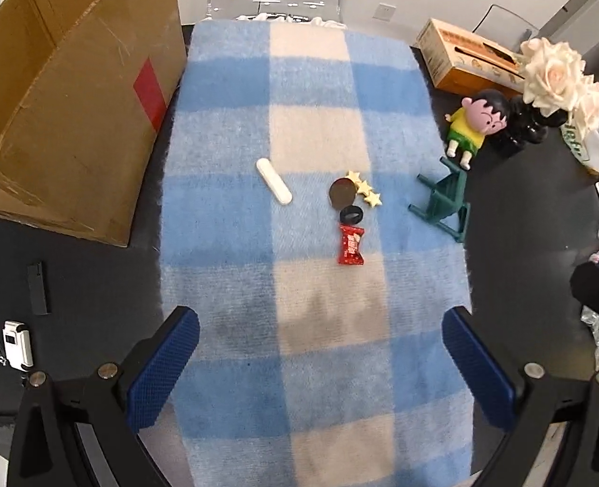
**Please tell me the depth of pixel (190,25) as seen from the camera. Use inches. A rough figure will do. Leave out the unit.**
15

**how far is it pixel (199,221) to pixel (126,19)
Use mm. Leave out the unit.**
228

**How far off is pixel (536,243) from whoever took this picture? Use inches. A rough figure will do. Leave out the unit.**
15

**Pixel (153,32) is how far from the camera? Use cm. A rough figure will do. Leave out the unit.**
22

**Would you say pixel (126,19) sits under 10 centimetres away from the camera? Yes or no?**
No.

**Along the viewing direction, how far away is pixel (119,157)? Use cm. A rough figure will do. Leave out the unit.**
24

